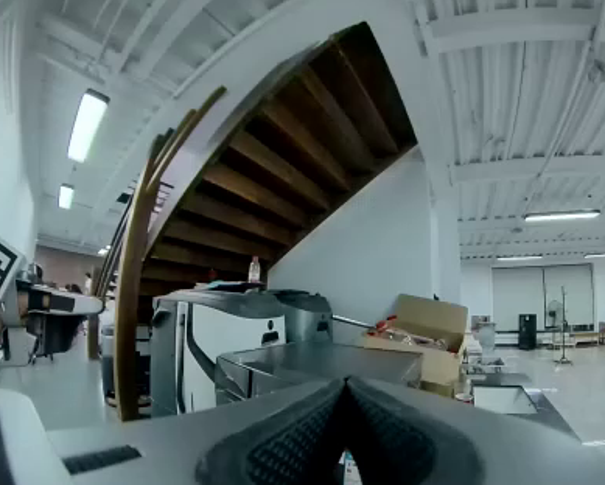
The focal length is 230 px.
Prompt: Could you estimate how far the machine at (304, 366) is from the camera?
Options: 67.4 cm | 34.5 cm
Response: 67.4 cm

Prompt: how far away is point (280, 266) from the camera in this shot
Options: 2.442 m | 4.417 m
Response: 2.442 m

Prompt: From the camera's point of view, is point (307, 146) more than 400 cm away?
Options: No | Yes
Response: No

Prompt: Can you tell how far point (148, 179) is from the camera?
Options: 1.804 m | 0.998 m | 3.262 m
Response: 1.804 m

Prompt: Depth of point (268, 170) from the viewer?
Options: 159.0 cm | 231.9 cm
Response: 159.0 cm

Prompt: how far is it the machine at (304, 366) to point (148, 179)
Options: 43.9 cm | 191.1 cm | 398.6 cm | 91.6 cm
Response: 191.1 cm

